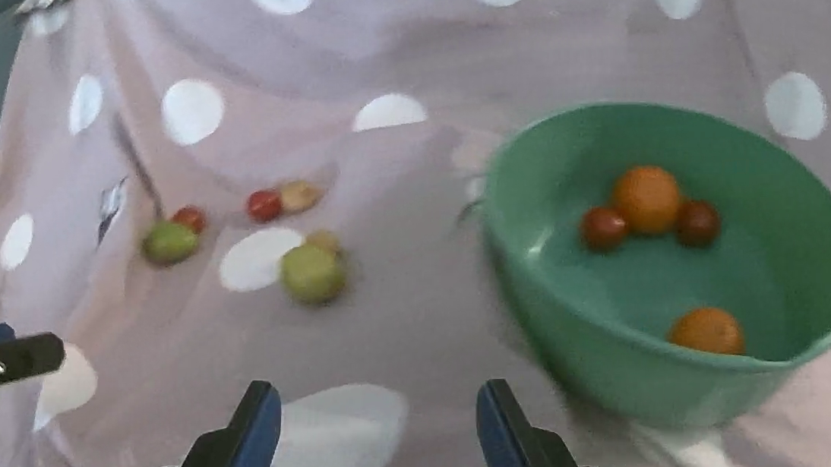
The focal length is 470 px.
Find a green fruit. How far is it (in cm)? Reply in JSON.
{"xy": [314, 274], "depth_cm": 27.9}
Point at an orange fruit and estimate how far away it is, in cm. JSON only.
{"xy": [707, 329], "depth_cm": 17.7}
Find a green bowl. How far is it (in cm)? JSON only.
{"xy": [783, 264], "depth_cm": 20.0}
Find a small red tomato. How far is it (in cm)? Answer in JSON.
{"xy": [601, 230], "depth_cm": 26.4}
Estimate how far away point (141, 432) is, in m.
0.21
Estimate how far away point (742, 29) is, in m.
0.31
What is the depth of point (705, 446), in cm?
16.6
